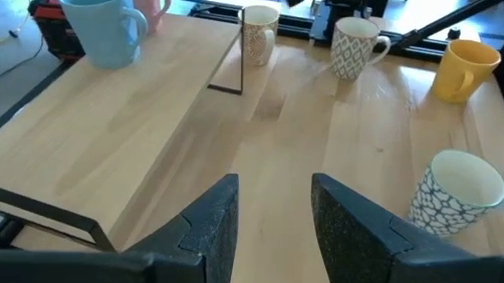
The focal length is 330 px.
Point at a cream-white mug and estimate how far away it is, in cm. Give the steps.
Location: (262, 15)
Endpoints: (259, 5), (259, 64)
Size in the image = 64 - 5 = 59 px
True size: about 12.2 cm
Distance = focal length * true size / size in the image = 330 * 12.2 / 59 = 68.2 cm
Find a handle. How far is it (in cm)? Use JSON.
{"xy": [383, 39], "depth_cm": 65.2}
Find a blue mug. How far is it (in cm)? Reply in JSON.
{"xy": [90, 18], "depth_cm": 39.8}
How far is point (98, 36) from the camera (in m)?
0.421
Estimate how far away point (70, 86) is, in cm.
43.1
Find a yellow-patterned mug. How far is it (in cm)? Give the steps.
Location: (472, 59)
Endpoints: (449, 102), (479, 42)
Size in the image = sqrt((479 - 449)^2 + (102 - 42)^2) = 67 px
True size: about 12.1 cm
Distance = focal length * true size / size in the image = 330 * 12.1 / 67 = 59.6 cm
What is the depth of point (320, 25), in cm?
79.2
